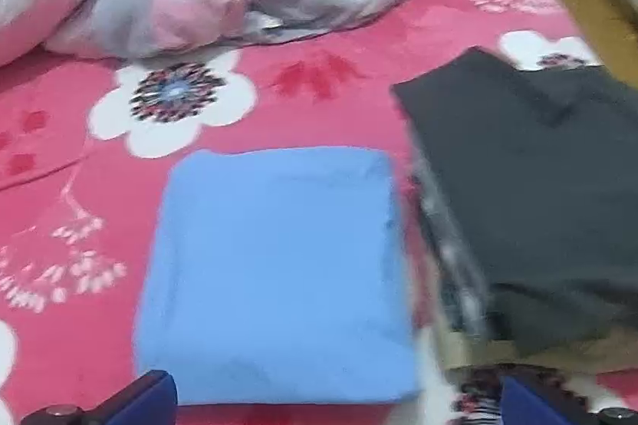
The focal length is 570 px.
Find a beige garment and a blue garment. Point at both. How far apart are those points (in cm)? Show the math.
Beige garment: at (623, 350), depth ≈ 51.3 cm
Blue garment: at (274, 295), depth ≈ 50.3 cm
Offset across the image ≈ 34.7 cm
Depth offset = 51.3 - 50.3 = 1.0 cm
Distance = sqrt(offset across the image^2 + depth offset^2) = sqrt(34.7^2 + 1.0^2) = 34.7 cm
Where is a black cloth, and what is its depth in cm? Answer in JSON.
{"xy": [580, 215], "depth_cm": 42.7}
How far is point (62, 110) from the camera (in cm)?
77.4
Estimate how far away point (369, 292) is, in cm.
49.9
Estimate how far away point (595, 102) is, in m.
0.509
